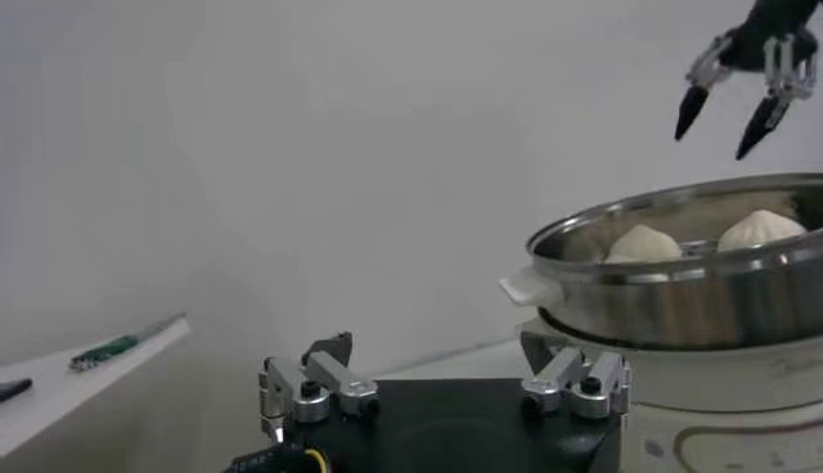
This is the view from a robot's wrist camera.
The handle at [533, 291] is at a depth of 15.7 in.
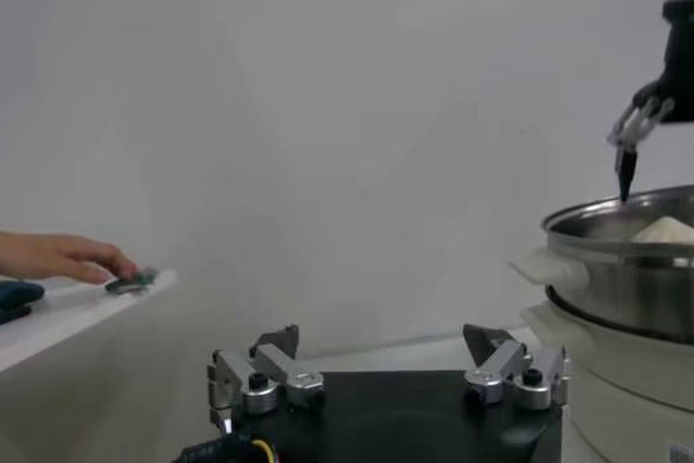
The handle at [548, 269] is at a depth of 14.2 in.
